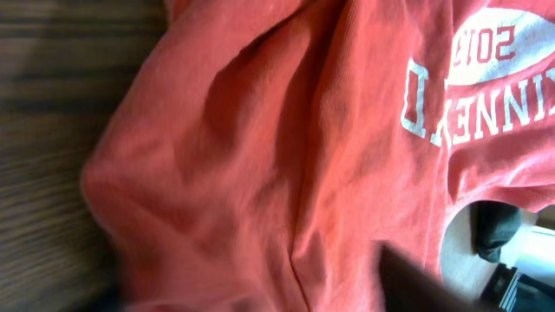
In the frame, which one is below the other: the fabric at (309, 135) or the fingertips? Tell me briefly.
The fingertips appear below the fabric at (309, 135) in the frame.
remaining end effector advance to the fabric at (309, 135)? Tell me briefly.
Roughly 45 mm ahead of the tips.
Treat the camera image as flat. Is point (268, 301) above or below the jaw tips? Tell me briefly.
In the camera image, point (268, 301) is below the jaw tips.
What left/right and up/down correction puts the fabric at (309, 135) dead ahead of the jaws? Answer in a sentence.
Translate 14 mm to the right and 26 mm up.
